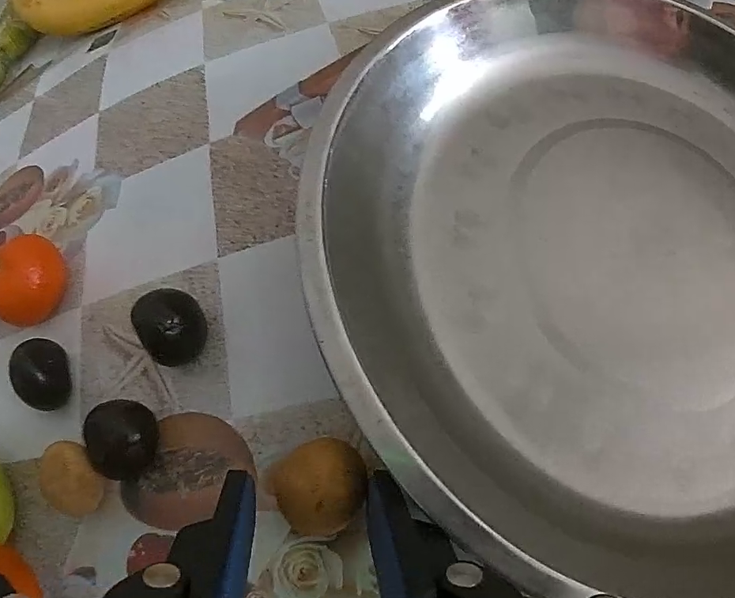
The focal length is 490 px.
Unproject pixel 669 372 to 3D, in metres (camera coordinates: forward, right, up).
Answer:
(0.132, 0.097, -0.020)

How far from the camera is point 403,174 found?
6.54 inches

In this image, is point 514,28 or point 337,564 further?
point 514,28

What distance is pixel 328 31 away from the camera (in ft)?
0.720

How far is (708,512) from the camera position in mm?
110

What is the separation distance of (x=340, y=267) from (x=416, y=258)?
1.36 inches

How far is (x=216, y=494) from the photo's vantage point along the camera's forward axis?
14.1cm

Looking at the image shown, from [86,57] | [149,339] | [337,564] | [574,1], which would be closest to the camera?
[337,564]

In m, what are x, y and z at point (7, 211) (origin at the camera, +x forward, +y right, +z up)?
(0.222, -0.204, 0.058)

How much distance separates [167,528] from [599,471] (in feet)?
0.453

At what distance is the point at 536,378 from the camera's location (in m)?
0.138

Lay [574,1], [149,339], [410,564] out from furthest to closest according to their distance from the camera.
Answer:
1. [574,1]
2. [149,339]
3. [410,564]

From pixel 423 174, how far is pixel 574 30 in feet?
0.342

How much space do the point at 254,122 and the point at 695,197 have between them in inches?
7.29

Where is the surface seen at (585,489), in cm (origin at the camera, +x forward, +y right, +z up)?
(12.1, 6.4, -5.2)

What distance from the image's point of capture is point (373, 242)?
0.149 metres

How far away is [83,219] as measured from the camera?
20.1cm

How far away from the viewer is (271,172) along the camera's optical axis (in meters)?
0.188

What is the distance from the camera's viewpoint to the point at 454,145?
17.4cm

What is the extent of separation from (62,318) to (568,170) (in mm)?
215

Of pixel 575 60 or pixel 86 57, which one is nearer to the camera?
pixel 575 60

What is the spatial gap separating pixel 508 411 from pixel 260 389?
79 mm

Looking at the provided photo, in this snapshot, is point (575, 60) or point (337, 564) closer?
point (337, 564)
